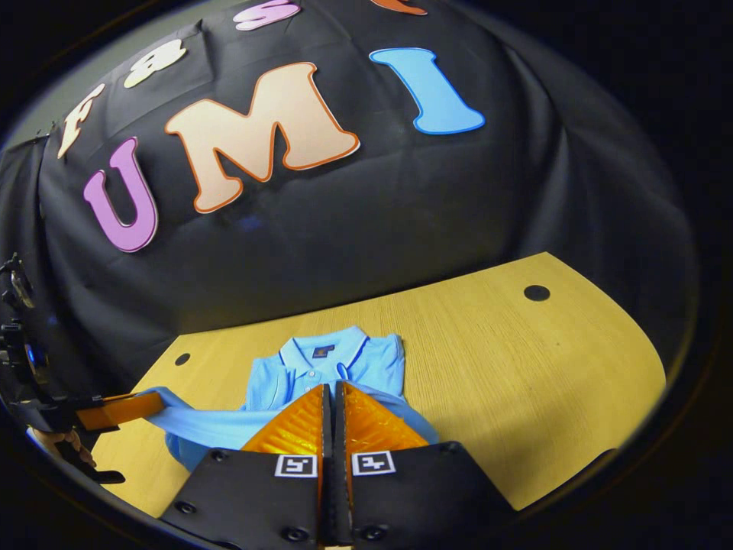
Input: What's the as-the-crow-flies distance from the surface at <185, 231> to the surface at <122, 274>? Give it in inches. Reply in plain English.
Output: roughly 10.7in
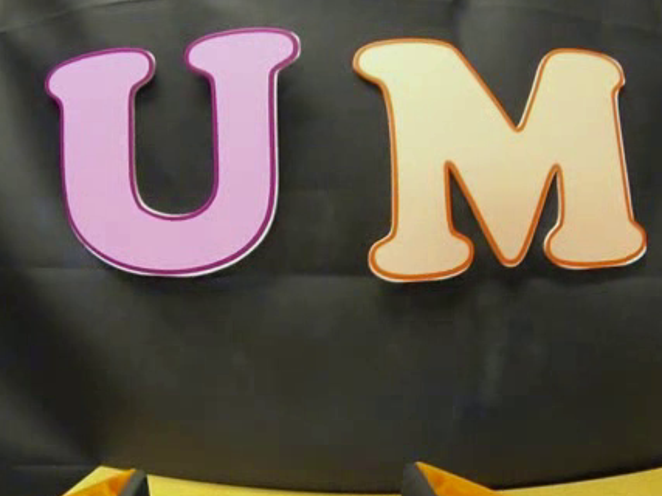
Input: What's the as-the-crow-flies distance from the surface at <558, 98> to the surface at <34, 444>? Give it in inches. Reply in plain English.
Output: roughly 32.7in
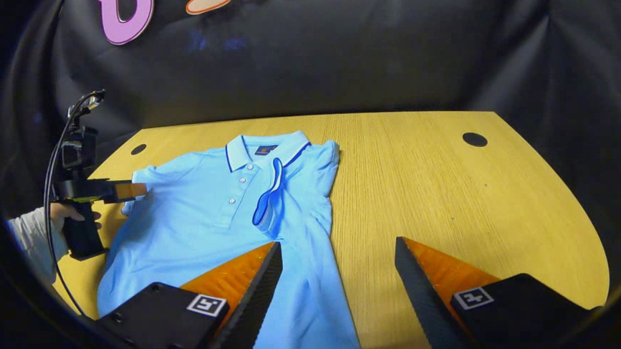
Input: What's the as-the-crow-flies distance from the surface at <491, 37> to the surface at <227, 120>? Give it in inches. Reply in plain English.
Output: roughly 29.5in
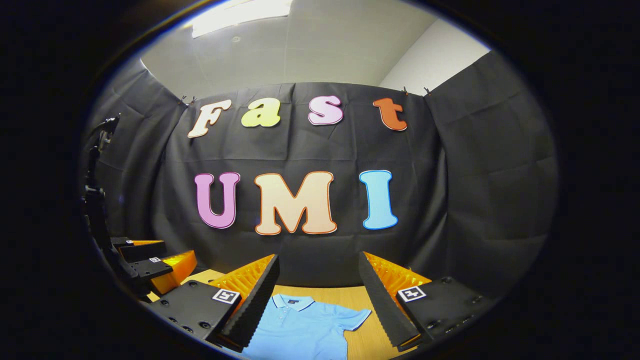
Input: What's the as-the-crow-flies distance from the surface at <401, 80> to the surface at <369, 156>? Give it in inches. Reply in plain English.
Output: roughly 65.7in
